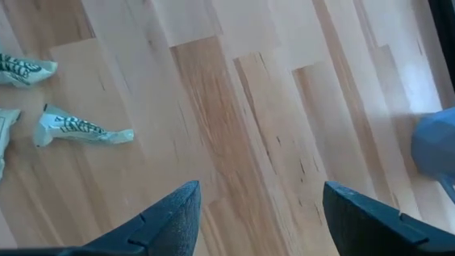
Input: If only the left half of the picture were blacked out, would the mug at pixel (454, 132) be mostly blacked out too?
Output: no
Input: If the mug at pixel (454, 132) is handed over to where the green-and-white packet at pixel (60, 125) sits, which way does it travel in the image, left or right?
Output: left
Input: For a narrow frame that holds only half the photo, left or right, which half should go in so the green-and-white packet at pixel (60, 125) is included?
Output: left
